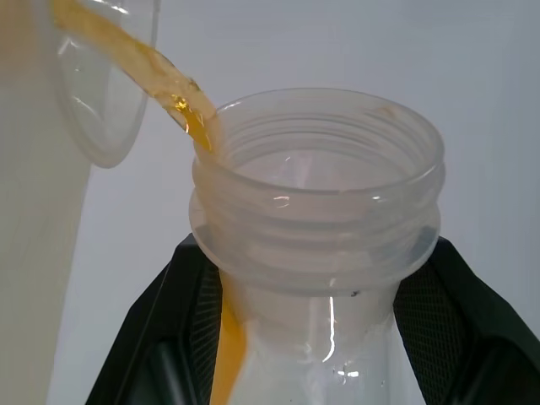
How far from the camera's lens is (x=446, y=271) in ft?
0.230

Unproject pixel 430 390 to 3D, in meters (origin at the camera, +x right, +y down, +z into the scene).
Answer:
(0.035, 0.040, 0.070)

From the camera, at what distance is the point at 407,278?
78mm

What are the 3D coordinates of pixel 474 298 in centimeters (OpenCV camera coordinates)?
(4.1, 1.9, 6.5)

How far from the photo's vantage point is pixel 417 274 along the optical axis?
7.5 centimetres

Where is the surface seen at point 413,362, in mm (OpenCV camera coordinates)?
(35, 38, 78)

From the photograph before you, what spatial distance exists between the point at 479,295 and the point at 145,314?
0.217 feet

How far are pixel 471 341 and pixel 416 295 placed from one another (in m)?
0.016

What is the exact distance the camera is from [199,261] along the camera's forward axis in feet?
0.230

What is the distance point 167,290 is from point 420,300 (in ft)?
0.180

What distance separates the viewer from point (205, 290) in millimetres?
68

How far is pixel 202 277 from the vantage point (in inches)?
2.67

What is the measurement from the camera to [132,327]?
0.206 ft

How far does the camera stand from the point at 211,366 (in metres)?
0.073

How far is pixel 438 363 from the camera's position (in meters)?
0.068
